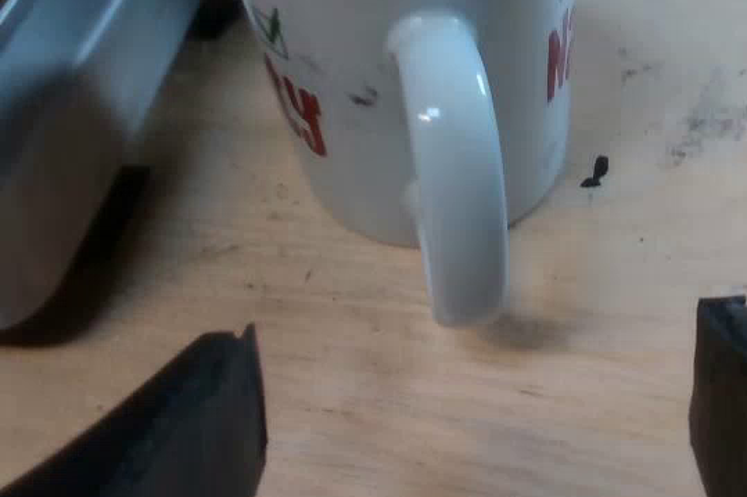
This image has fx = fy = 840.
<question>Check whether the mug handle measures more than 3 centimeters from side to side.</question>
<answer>No</answer>
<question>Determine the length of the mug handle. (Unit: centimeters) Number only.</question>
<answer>6.7</answer>
